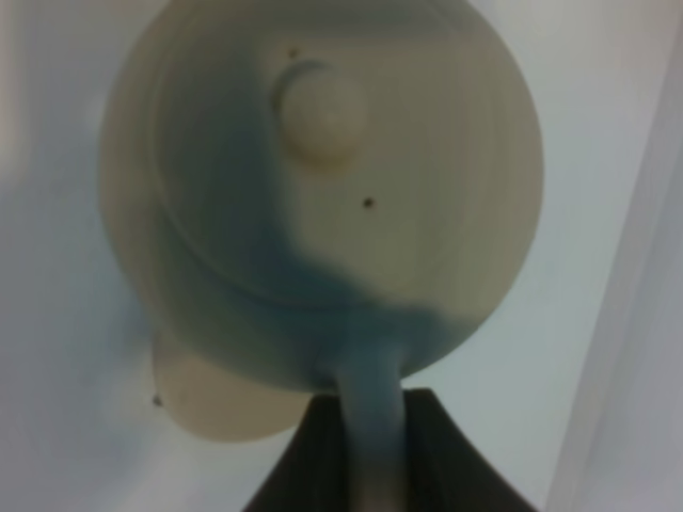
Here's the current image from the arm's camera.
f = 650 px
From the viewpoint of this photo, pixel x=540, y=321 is 43 centimetres away.
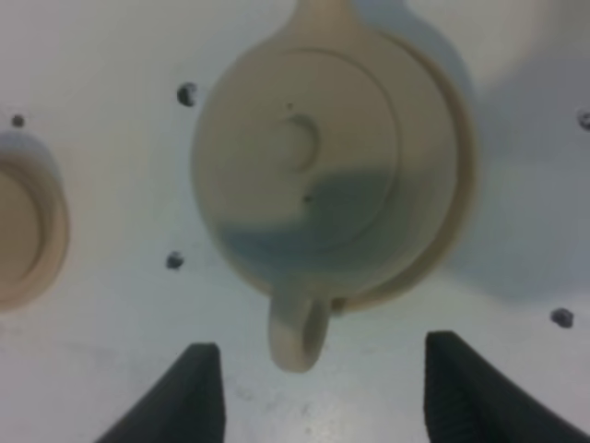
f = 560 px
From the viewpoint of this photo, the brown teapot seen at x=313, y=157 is 16 centimetres away.
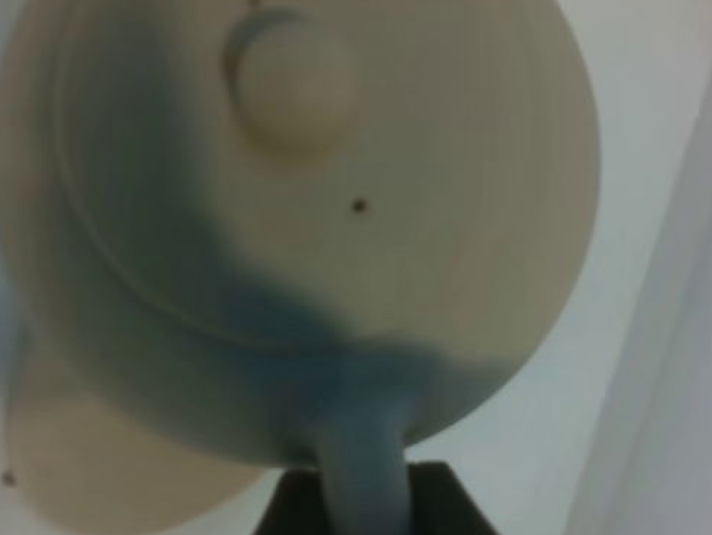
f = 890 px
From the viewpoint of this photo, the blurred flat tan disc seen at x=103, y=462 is 25 centimetres away.
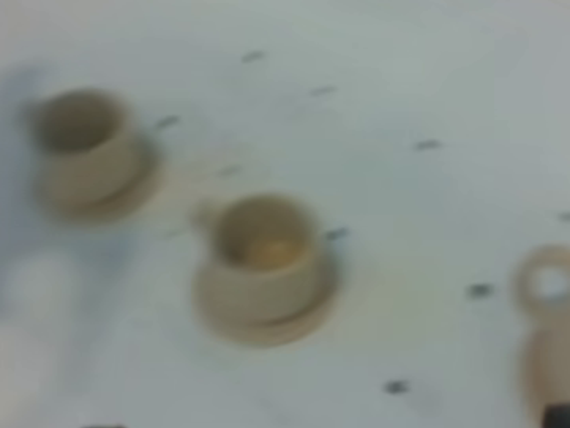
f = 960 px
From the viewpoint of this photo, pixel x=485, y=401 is 43 centimetres away.
